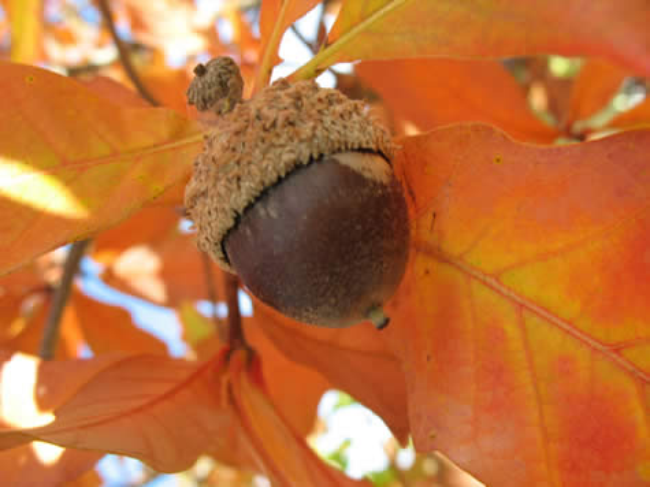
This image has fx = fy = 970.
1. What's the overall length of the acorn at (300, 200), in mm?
25 millimeters.
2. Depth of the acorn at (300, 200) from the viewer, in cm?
8 centimeters.
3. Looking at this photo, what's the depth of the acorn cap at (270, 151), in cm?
8 centimeters.
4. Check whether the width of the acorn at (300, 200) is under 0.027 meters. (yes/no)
Yes.
